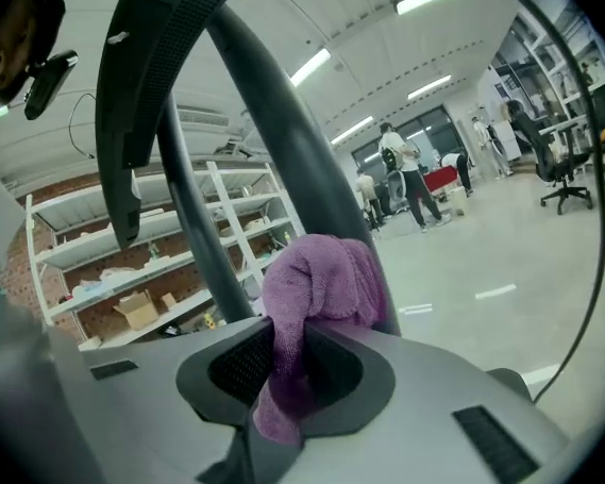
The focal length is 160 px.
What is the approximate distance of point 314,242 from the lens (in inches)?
4.39

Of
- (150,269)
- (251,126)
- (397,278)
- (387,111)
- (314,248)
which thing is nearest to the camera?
(314,248)

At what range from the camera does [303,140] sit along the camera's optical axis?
0.107 metres

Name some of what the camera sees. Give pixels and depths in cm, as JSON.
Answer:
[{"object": "post", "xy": [274, 155], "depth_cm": 12.0}, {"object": "wad", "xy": [323, 283], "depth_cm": 10.3}]

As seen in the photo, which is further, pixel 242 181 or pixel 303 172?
pixel 242 181

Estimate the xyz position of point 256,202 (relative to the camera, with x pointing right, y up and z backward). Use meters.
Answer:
(-0.687, 0.594, -2.314)

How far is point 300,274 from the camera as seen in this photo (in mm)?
104

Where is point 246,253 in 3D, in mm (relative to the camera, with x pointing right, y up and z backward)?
(-639, -136, -1754)

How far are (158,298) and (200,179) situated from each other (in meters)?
1.511

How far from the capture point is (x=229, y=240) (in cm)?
162.8

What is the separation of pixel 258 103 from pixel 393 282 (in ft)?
5.464

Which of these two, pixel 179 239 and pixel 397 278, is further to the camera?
pixel 179 239

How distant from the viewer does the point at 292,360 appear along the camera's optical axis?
0.304 ft

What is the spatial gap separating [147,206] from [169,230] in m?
0.433

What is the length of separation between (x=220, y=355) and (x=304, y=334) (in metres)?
0.056

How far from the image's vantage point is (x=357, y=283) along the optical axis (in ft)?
0.365

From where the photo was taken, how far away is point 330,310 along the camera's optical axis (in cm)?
10.4

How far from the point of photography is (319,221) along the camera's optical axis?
118mm
